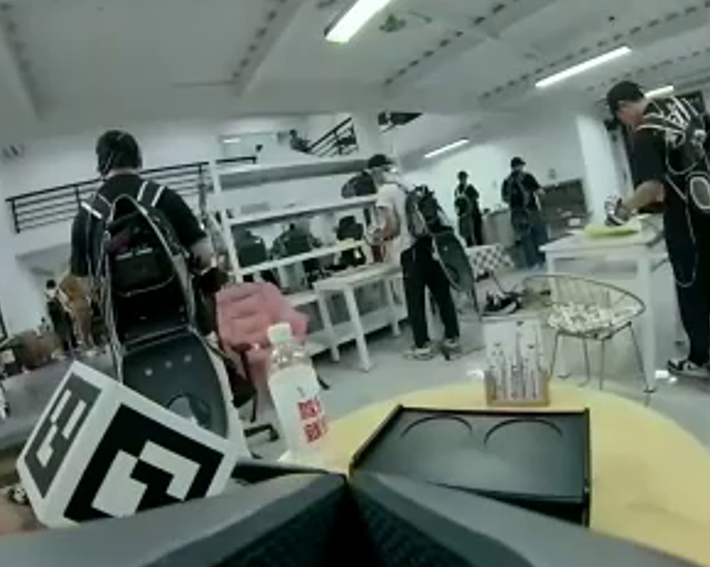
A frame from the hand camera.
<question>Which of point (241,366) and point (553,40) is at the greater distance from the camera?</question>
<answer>point (553,40)</answer>
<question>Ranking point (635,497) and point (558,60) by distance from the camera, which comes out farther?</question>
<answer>point (558,60)</answer>
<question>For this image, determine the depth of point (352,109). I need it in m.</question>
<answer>4.10</answer>
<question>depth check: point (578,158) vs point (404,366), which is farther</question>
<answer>point (578,158)</answer>
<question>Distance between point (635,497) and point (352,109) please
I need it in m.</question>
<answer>4.43</answer>
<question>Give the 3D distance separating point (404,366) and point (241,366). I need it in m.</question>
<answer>1.30</answer>
